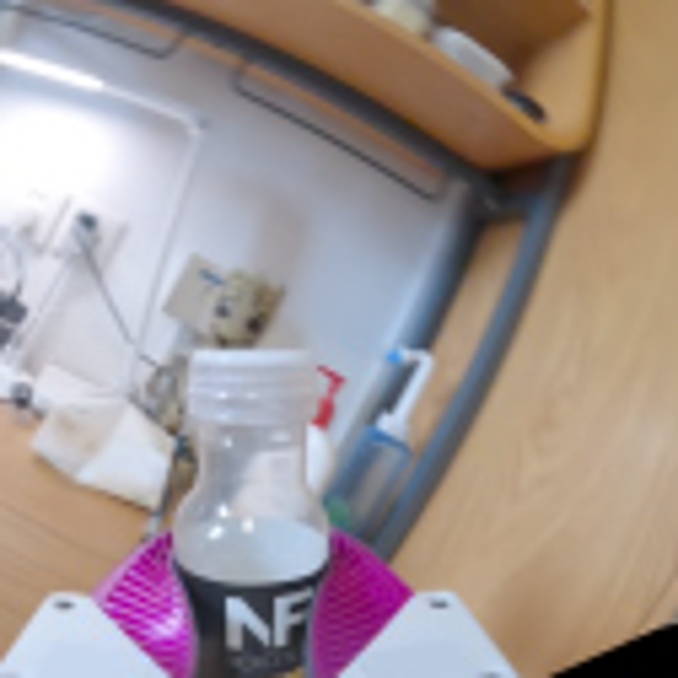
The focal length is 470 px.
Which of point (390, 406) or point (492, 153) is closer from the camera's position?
point (492, 153)

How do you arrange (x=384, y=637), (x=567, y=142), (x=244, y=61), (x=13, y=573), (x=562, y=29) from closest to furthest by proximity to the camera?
1. (x=384, y=637)
2. (x=13, y=573)
3. (x=567, y=142)
4. (x=244, y=61)
5. (x=562, y=29)

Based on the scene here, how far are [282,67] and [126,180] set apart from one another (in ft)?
0.847

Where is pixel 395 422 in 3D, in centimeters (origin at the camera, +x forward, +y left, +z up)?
(52.0, -6.5, -9.2)

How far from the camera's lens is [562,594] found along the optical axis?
28.9 cm

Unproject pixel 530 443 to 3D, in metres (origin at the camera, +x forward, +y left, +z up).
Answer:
(0.414, -0.186, -0.097)

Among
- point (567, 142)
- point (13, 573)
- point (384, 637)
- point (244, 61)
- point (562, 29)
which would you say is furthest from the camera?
point (562, 29)

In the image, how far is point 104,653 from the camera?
68 millimetres

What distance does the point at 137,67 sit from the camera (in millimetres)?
540

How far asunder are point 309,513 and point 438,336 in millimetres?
567

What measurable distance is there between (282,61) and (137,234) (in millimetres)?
295

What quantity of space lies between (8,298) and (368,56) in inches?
19.40

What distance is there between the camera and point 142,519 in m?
0.376

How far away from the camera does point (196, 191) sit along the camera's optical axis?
1.933 ft

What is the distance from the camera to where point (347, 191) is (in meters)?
0.647

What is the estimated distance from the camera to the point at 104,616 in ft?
0.265

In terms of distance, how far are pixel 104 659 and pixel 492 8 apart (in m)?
0.797

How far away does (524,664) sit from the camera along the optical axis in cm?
27.3

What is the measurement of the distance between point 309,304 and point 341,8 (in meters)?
0.394

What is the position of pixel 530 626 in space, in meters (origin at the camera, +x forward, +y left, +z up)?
(0.295, -0.165, -0.222)

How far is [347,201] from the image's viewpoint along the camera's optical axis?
2.130ft

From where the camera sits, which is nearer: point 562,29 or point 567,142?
point 567,142

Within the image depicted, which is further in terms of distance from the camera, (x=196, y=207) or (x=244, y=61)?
(x=196, y=207)
